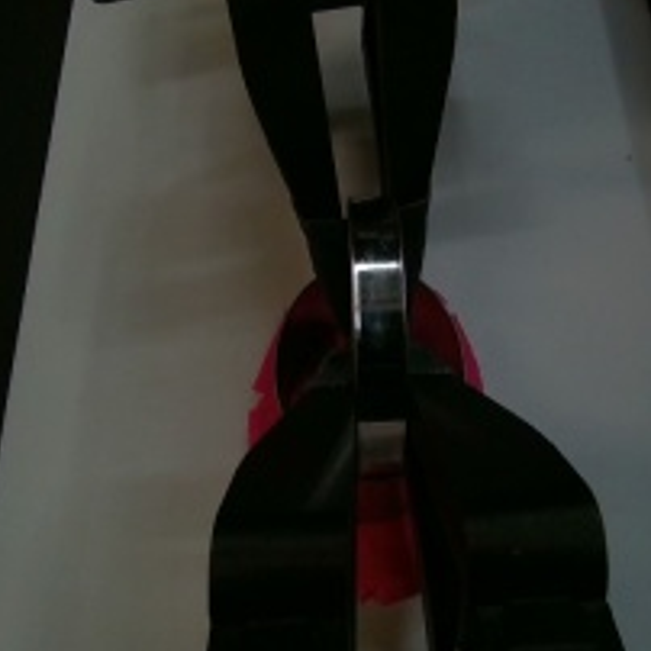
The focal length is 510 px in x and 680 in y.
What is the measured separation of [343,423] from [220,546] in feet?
0.116

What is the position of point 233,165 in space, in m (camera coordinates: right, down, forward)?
(-0.043, -0.057, 0.241)

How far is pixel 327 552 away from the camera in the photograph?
71mm

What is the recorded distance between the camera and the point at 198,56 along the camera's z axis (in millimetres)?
262

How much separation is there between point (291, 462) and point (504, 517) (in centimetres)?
3.6

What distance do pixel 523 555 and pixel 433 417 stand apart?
1.31 inches

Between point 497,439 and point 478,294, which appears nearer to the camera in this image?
point 497,439

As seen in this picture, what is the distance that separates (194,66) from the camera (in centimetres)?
26.0

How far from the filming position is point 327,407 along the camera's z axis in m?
0.108

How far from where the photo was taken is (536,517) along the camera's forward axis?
71 millimetres

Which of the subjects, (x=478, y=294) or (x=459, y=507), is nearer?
(x=459, y=507)

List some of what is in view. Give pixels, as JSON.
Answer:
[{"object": "dough", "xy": [269, 417]}]

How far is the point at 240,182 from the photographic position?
0.239m

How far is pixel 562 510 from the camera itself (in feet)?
0.234

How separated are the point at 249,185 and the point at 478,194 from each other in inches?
4.10

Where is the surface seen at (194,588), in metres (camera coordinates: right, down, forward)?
(-0.050, 0.075, 0.194)

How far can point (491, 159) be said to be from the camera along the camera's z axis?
0.219 meters
